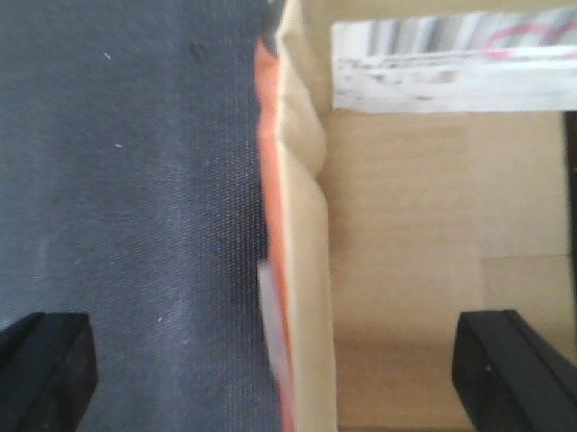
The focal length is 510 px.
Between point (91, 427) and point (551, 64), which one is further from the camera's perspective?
point (91, 427)

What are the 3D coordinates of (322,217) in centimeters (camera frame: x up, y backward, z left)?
(0.0, -19.7, -1.3)

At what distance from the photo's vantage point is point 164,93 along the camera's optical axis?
252 mm

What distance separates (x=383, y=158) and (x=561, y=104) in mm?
78

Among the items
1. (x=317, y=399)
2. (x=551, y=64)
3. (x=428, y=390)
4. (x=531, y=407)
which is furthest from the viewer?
(x=428, y=390)

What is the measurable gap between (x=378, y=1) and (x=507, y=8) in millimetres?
36

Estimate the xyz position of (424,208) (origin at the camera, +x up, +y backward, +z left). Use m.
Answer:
(0.004, -0.247, -0.064)

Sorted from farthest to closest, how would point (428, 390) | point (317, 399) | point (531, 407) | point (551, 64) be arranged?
point (428, 390), point (551, 64), point (317, 399), point (531, 407)

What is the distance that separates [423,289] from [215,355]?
10.5cm

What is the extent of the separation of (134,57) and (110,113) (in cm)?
3.1

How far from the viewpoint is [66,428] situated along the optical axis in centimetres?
9.2

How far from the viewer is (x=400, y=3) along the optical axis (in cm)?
15.5

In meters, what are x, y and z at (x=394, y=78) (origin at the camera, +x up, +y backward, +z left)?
(0.049, -0.185, -0.038)

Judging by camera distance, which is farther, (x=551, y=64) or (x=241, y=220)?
(x=241, y=220)

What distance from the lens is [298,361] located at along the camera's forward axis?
0.381 ft

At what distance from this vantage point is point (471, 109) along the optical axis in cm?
23.7

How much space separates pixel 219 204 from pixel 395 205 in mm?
85

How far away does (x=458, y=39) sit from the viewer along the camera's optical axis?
0.153 m

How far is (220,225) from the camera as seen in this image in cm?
25.3

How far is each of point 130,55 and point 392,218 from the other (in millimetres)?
153

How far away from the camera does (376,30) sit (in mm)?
148

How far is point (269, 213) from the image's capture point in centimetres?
13.6

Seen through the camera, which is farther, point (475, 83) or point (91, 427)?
point (91, 427)
